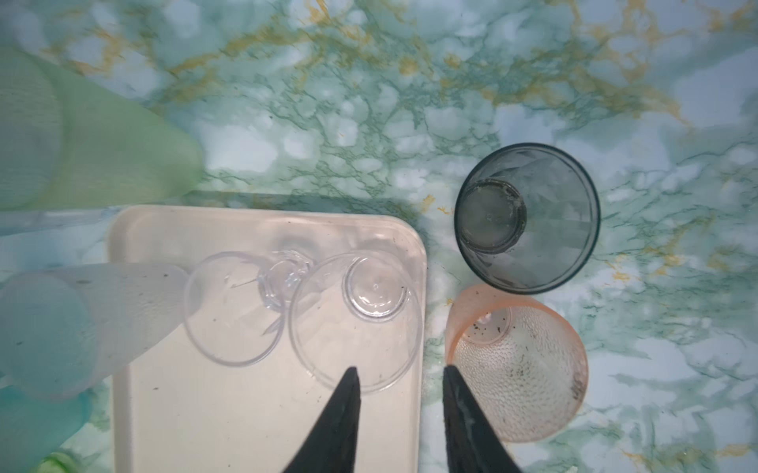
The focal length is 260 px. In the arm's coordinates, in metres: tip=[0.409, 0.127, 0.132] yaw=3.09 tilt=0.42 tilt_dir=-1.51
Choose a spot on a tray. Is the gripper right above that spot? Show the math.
Tray: pixel (203, 416)
Going straight down, the gripper lands at: (403, 287)
Gap right in the image ≈ -0.180 m
Gap up in the image ≈ -0.115 m
Image right, in the arm's axes = (cos(yaw), sin(yaw)) = (cos(3.09), sin(3.09)) = (-0.999, 0.052)
Image up, in the arm's axes = (-sin(yaw), cos(yaw)) = (-0.052, -0.999)
Move = gap right × image right + gap up × image up = -0.180 × (-0.999, 0.052) + (-0.115) × (-0.052, -0.999) = (0.186, 0.106) m
Target = tip + move = (0.409, 0.127) + (0.186, 0.106) = (0.595, 0.233) m
Distance to move = √(0.186² + 0.106²) = 0.214 m
Lined up (within 0.02 m)? 0.214 ≥ 0.02, so no
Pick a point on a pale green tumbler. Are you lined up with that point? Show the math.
Pale green tumbler: pixel (90, 151)
Going straight down, the gripper lands at: (403, 287)
Gap right in the image ≈ -0.164 m
Gap up in the image ≈ 0.086 m
Image right, in the arm's axes = (cos(yaw), sin(yaw)) = (cos(3.09), sin(3.09)) = (-0.999, 0.052)
Image up, in the arm's axes = (-sin(yaw), cos(yaw)) = (-0.052, -0.999)
Move = gap right × image right + gap up × image up = -0.164 × (-0.999, 0.052) + 0.086 × (-0.052, -0.999) = (0.159, -0.094) m
Target = tip + move = (0.409, 0.127) + (0.159, -0.094) = (0.568, 0.033) m
Distance to move = √(0.159² + (-0.094)²) = 0.185 m
Lined up (within 0.02 m)? 0.185 ≥ 0.02, so no
